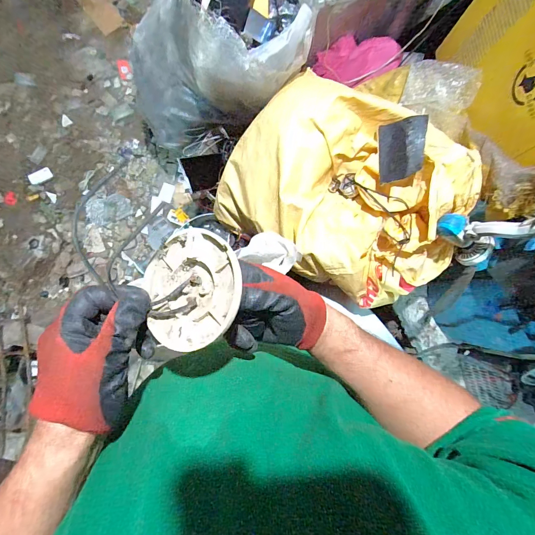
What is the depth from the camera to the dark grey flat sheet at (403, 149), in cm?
68.2
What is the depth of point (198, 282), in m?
0.263
